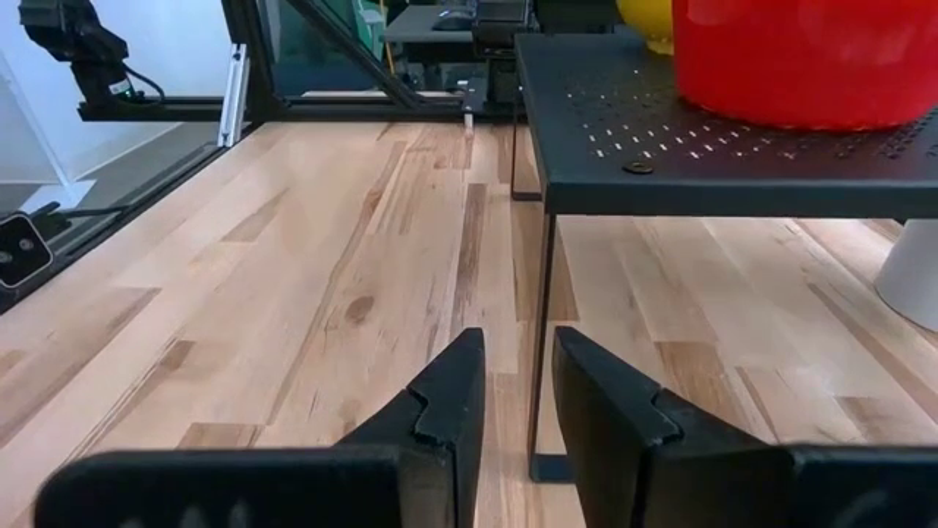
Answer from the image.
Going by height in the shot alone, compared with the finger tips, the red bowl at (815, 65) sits higher.
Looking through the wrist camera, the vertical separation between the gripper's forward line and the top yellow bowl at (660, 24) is 3.8 inches up.
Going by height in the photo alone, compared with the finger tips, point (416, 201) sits higher.
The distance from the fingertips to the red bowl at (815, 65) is 6.2 inches.
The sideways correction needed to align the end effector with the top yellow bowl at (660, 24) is 4.4 inches to the right.
